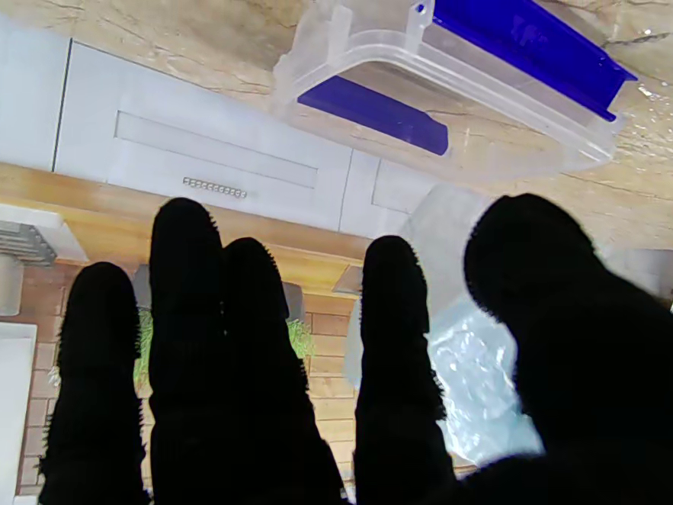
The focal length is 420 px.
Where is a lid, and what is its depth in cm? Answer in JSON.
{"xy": [467, 77], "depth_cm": 20.0}
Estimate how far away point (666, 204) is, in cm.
54.3
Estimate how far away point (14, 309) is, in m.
0.411
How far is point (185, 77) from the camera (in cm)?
43.2
